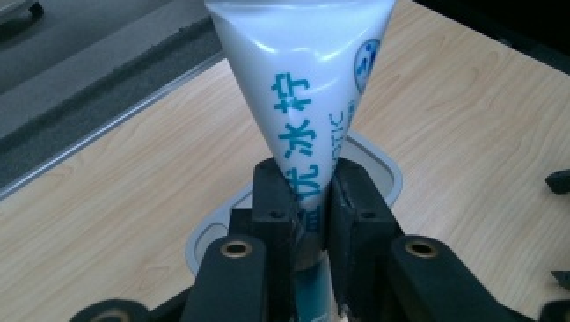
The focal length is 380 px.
**Question:** What's the camera depth reading for the toothpaste tube seen at column 306, row 71?
**Answer:** 3.2 inches

**Question:** How far does the camera sit from pixel column 303, row 183?
**Answer:** 3.6 inches

**Question:** i need the depth for pixel column 453, row 80
**Answer:** 18.4 inches

**Question:** whats closer to the camera pixel column 217, row 109 or pixel column 7, row 261
**Answer:** pixel column 7, row 261

**Question:** Pixel column 373, row 161 is how far from the camera?
**Answer:** 11.1 inches

